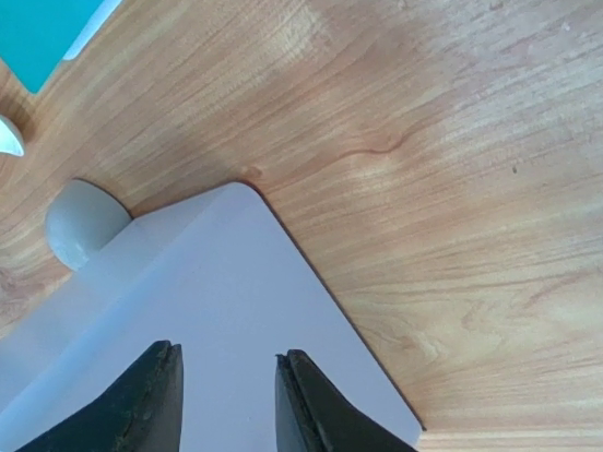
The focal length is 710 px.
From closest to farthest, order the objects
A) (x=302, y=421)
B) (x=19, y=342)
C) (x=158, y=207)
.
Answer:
(x=302, y=421)
(x=19, y=342)
(x=158, y=207)

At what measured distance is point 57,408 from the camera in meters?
0.197

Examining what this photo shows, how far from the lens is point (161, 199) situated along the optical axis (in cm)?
30.8

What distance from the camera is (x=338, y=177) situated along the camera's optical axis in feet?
0.803

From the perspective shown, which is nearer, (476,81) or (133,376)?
(133,376)

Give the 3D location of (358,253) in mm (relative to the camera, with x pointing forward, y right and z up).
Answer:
(264, 21, -11)

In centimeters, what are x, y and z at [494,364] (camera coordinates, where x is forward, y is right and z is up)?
(26.4, 7.0, -5.1)

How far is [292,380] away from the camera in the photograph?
4.57 inches

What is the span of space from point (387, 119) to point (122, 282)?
10.4cm

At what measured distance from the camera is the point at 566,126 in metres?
0.191

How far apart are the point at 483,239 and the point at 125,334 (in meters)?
0.117

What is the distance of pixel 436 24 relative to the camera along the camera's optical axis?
0.630 ft

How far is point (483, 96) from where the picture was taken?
0.198 m

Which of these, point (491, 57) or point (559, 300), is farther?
point (559, 300)

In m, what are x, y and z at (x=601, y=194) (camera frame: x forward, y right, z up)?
(0.199, 0.080, 0.008)

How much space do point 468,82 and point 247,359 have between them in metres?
0.119

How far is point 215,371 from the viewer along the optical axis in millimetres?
239

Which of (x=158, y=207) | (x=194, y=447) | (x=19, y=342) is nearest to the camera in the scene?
(x=194, y=447)

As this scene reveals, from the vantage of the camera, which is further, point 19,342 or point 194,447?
point 19,342

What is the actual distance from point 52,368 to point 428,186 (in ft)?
0.423

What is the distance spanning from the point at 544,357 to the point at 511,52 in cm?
11.2

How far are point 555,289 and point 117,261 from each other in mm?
157

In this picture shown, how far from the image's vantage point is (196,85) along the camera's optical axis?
0.252 meters
